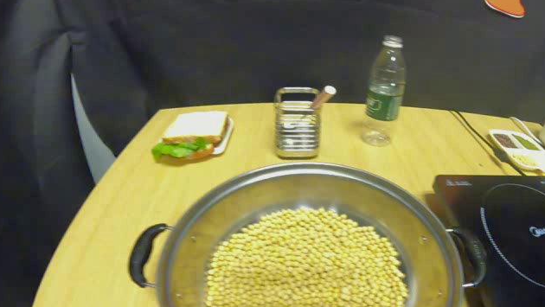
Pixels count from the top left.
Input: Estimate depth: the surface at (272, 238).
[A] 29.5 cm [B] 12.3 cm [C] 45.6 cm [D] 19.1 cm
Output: A
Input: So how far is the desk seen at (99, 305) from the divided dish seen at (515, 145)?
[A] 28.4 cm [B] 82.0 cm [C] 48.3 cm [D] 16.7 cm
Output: B
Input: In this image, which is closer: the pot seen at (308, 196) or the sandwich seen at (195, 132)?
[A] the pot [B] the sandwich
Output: A
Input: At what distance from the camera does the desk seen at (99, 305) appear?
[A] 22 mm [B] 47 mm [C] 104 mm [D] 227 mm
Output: D
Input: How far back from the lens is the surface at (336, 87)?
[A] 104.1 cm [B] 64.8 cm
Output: B
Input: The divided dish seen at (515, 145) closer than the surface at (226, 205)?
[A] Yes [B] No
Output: B
